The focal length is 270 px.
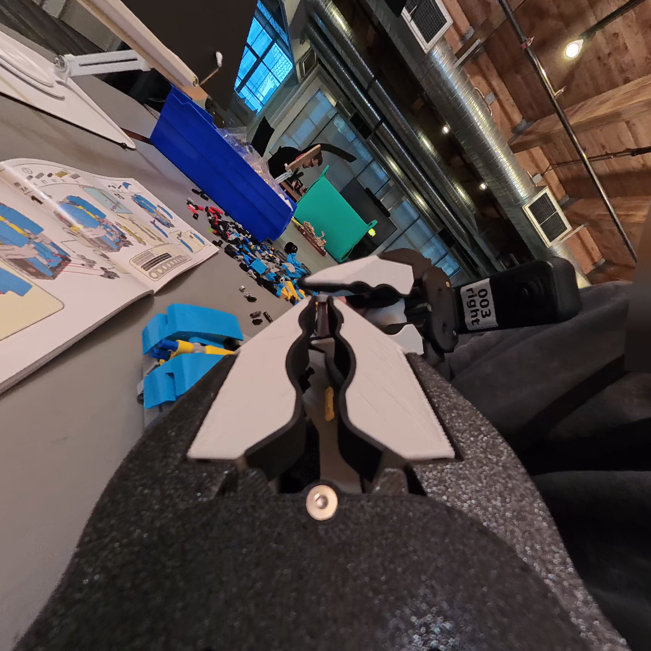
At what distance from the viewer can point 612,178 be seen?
10.517 ft

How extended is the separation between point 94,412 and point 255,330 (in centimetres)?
19.0

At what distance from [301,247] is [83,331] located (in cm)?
89.8

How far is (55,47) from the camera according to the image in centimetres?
246.8

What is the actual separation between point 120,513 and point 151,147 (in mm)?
621

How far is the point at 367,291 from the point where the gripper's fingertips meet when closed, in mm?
43

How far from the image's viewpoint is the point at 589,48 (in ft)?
8.139

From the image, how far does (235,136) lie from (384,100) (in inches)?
221.60

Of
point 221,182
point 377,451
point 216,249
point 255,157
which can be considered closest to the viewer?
point 377,451

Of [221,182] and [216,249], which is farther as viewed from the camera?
[221,182]

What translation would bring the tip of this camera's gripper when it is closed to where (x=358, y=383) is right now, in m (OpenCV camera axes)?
(0.010, 0.032, -0.070)

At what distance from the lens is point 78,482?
11.7cm

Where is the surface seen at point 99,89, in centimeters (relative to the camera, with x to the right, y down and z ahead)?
(-40.8, -42.6, 49.3)

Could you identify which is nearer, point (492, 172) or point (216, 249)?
point (216, 249)

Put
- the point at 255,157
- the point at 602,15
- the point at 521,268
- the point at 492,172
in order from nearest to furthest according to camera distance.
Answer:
the point at 521,268 → the point at 255,157 → the point at 602,15 → the point at 492,172

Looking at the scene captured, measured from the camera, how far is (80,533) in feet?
0.353

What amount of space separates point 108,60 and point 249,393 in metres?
0.548

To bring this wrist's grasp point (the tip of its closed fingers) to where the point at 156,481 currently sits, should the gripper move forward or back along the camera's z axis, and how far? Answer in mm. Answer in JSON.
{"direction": "back", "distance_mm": 94}

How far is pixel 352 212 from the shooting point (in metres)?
1.483

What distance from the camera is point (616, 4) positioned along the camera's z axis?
6.985 feet

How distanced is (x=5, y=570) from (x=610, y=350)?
418 mm

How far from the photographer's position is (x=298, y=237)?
113.5 centimetres

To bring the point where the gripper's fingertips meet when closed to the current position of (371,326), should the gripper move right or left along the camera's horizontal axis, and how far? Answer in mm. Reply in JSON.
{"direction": "right", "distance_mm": 18}

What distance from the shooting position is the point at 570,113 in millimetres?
2890

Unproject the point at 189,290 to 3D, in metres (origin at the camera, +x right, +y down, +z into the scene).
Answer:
(-0.138, -0.035, 0.277)

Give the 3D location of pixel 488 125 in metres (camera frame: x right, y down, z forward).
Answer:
(1.847, -2.270, 3.102)

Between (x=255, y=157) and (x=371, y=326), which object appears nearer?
(x=371, y=326)
